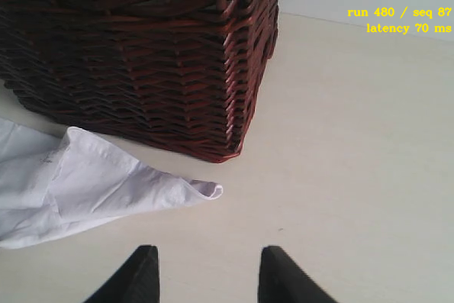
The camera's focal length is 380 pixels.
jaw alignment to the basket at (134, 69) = Left 0.06 m and up 0.04 m.
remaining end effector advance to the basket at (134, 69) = 0.22 m.
